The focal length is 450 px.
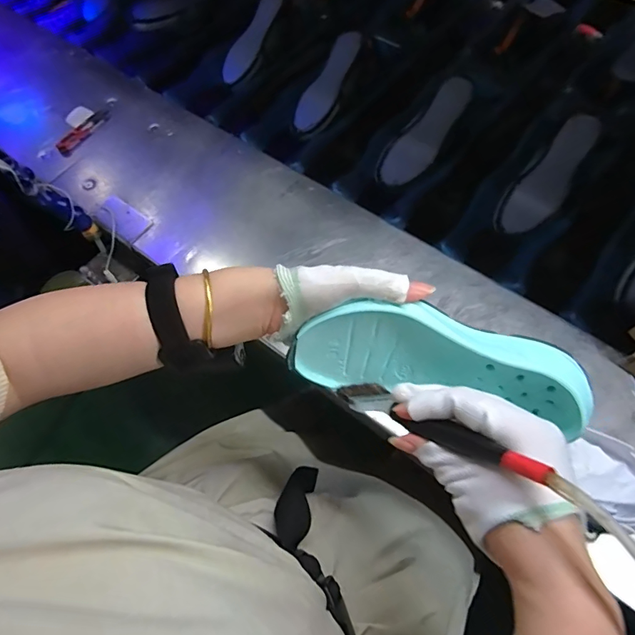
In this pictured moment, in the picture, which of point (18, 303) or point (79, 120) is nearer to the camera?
point (18, 303)

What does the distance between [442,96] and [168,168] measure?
16.81 inches

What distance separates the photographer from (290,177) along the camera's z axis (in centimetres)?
64.7

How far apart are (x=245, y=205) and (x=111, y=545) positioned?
49.9cm

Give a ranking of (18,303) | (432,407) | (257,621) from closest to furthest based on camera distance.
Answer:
(257,621) → (432,407) → (18,303)

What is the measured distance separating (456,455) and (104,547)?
194 mm

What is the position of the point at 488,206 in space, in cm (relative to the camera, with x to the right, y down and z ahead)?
(24.8, -16.1, 65.0)

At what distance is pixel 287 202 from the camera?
0.63m

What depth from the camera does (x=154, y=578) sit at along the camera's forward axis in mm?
207

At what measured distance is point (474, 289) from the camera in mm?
554

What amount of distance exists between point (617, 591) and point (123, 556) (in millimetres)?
439

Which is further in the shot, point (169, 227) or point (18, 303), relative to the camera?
point (169, 227)

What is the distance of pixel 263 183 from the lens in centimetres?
64.1

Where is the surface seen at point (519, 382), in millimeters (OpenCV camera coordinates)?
(146, 47, 324)

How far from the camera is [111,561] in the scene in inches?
7.92

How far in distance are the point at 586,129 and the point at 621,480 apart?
466mm

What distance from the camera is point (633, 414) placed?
1.561 ft

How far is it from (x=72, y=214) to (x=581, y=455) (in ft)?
2.15

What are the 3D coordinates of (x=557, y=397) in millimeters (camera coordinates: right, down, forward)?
(171, 57, 320)

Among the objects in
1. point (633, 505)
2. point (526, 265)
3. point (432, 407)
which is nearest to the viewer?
point (432, 407)

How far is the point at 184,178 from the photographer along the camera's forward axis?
2.133ft

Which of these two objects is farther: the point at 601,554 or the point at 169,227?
the point at 169,227

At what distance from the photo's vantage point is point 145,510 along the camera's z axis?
9.24 inches
